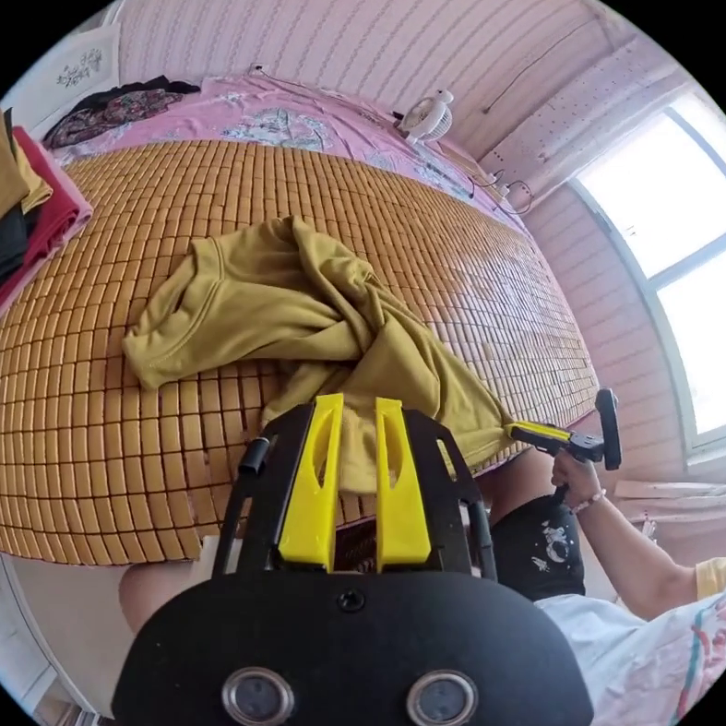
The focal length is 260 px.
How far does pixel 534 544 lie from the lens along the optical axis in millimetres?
347

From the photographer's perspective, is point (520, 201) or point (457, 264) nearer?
point (457, 264)

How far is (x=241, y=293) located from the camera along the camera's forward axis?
0.996 ft

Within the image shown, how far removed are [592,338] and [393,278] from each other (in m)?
1.832

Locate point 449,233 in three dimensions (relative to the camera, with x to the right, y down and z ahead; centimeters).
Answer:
(27.7, -42.5, 77.4)

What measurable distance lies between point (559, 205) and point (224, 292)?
2.463 m

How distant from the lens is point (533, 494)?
17.76 inches

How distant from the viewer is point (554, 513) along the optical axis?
382mm

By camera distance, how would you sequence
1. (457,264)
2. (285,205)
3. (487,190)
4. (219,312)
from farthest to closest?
(487,190)
(457,264)
(285,205)
(219,312)

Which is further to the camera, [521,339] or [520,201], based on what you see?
[520,201]

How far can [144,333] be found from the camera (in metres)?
0.257

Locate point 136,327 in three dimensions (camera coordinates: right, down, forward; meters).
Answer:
(-0.286, -0.055, 0.256)

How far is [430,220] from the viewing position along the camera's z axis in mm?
753

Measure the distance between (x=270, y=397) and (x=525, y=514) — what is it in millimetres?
542

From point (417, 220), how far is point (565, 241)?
5.734ft

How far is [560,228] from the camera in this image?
1.579 m

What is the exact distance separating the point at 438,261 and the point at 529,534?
679 millimetres

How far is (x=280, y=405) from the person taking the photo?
30.6cm

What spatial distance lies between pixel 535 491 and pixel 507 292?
636 millimetres

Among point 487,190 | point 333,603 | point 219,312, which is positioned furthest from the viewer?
point 487,190

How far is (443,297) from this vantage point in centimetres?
60.3

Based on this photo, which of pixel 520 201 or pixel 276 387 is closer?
pixel 276 387

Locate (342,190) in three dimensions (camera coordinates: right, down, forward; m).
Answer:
(-0.053, -0.460, 0.615)
